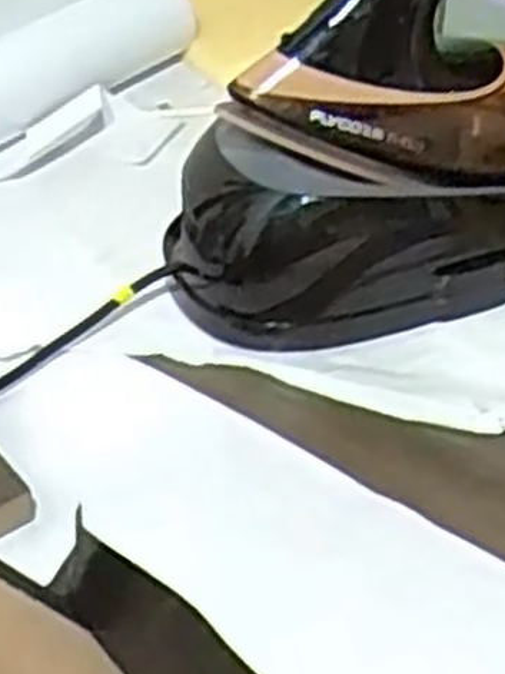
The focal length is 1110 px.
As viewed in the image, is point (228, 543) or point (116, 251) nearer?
point (228, 543)

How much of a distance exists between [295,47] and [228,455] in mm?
220

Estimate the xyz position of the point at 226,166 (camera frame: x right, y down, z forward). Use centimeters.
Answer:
(-1.4, -9.7, 65.2)

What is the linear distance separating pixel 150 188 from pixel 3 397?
218 mm

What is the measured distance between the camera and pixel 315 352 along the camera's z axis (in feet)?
2.10

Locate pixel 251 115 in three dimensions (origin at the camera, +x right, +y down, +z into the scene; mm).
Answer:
(0, -121, 623)

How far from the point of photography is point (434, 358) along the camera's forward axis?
63.7 centimetres

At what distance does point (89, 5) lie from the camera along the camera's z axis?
879 millimetres

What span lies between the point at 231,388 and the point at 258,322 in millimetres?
55

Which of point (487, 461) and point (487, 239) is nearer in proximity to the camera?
point (487, 461)

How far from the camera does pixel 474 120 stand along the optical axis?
670mm

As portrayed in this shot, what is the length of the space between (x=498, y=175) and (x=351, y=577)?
25.7 centimetres

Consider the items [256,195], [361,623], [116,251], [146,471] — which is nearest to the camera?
[361,623]

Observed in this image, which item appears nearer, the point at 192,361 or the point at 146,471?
the point at 146,471

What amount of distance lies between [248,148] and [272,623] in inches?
10.63

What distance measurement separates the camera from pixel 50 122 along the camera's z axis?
827 mm

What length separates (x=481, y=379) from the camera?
0.61 meters

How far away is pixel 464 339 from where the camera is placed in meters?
0.65

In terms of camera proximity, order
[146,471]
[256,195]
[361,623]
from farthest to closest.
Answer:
[256,195] > [146,471] > [361,623]

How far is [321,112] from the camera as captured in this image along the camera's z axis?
59.7 centimetres

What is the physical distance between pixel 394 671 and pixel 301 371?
195 millimetres

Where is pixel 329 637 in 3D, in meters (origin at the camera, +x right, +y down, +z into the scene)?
(0.036, 0.142, 0.510)

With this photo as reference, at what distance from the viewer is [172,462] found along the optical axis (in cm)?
57.5
